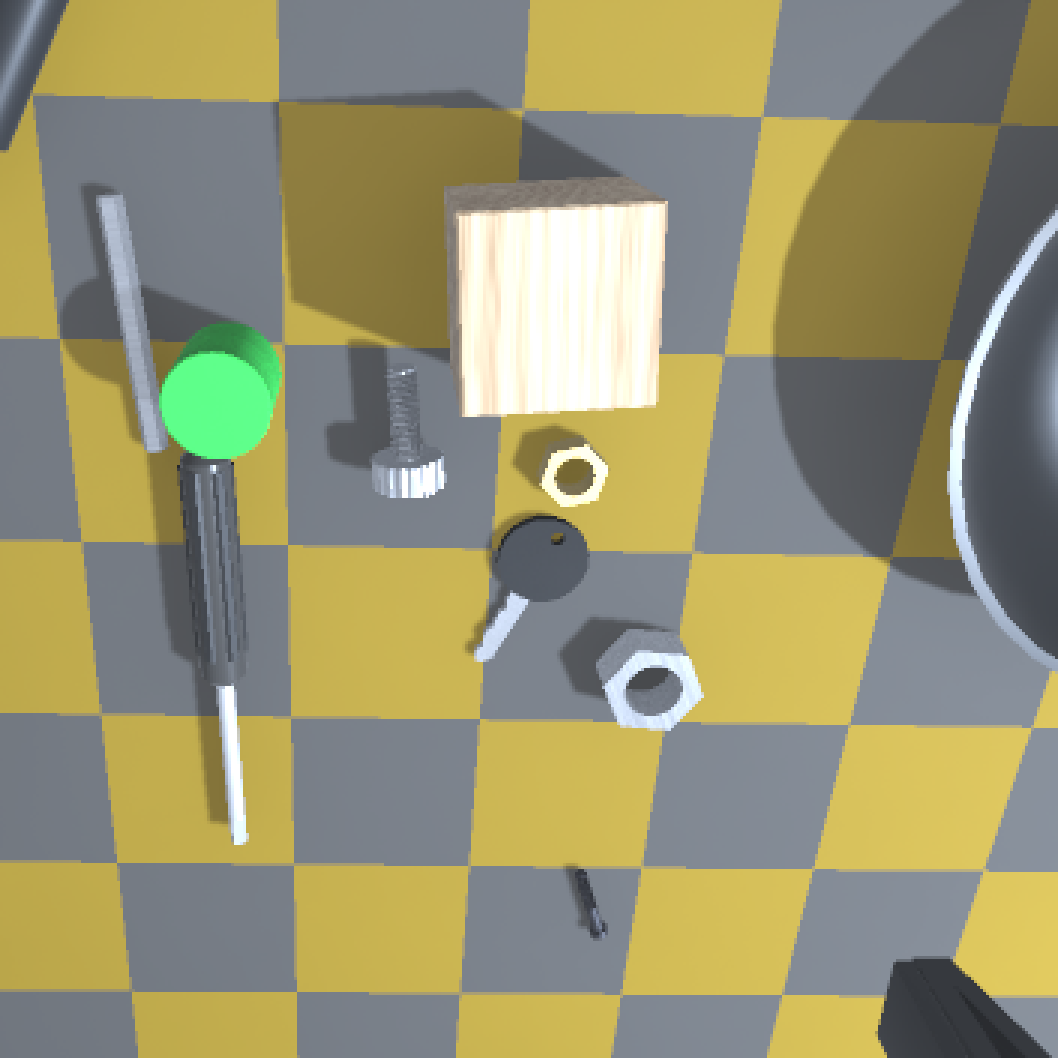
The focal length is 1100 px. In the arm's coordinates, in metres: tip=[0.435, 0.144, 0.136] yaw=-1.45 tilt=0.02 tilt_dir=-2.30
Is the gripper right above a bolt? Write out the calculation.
Bolt: at (406, 451)
Where the gripper would land: (388, 351)
Gap right in the picture: about 0.004 m
Gap up in the picture: about -0.023 m
Picture right, in the arm's axes = (cos(yaw), sin(yaw)) = (cos(-1.45), sin(-1.45)) = (0.121, -0.993)
Picture up, in the arm's axes = (-sin(yaw), cos(yaw)) = (0.993, 0.121)
Move = gap right * picture right + gap up * picture up = 0.004 * (0.121, -0.993) + (-0.023) * (0.993, 0.121) = (-0.022, -0.007) m
Target = tip + move = (0.435, 0.144) + (-0.022, -0.007) = (0.413, 0.137) m
Length of the move = sqrt((-0.022)^2 + (-0.007)^2) = 0.023 m
Lined up (within 0.02 m)? 0.023 >= 0.02, so no
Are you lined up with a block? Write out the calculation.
Block: at (555, 295)
Where the gripper would land: (388, 351)
Gap right in the picture: about 0.036 m
Gap up in the picture: about 0.024 m
Picture right, in the arm's axes = (cos(yaw), sin(yaw)) = (cos(-1.45), sin(-1.45)) = (0.121, -0.993)
Picture up, in the arm's axes = (-sin(yaw), cos(yaw)) = (0.993, 0.121)
Move = gap right * picture right + gap up * picture up = 0.036 * (0.121, -0.993) + 0.024 * (0.993, 0.121) = (0.028, -0.033) m
Target = tip + move = (0.435, 0.144) + (0.028, -0.033) = (0.463, 0.111) m
Length of the move = sqrt(0.028^2 + (-0.033)^2) = 0.043 m
Lined up (within 0.02 m)? 0.043 >= 0.02, so no
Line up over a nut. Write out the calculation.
Nut: at (582, 487)
Where the gripper would land: (388, 351)
Gap right in the picture: about 0.052 m
Gap up in the picture: about -0.037 m
Picture right, in the arm's axes = (cos(yaw), sin(yaw)) = (cos(-1.45), sin(-1.45)) = (0.121, -0.993)
Picture up, in the arm's axes = (-sin(yaw), cos(yaw)) = (0.993, 0.121)
Move = gap right * picture right + gap up * picture up = 0.052 * (0.121, -0.993) + (-0.037) * (0.993, 0.121) = (-0.030, -0.056) m
Target = tip + move = (0.435, 0.144) + (-0.030, -0.056) = (0.405, 0.088) m
Length of the move = sqrt((-0.030)^2 + (-0.056)^2) = 0.064 m
Lined up already (within 0.02 m)? 0.064 >= 0.02, so no
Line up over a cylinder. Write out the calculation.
Cylinder: at (220, 391)
Where the gripper would land: (388, 351)
Gap right in the picture: about -0.039 m
Gap up in the picture: about -0.001 m
Picture right, in the arm's axes = (cos(yaw), sin(yaw)) = (cos(-1.45), sin(-1.45)) = (0.121, -0.993)
Picture up, in the arm's axes = (-sin(yaw), cos(yaw)) = (0.993, 0.121)
Move = gap right * picture right + gap up * picture up = -0.039 * (0.121, -0.993) + (-0.001) * (0.993, 0.121) = (-0.006, 0.039) m
Target = tip + move = (0.435, 0.144) + (-0.006, 0.039) = (0.429, 0.183) m
Length of the move = sqrt((-0.006)^2 + 0.039^2) = 0.039 m
Lined up already (within 0.02 m)? 0.039 >= 0.02, so no
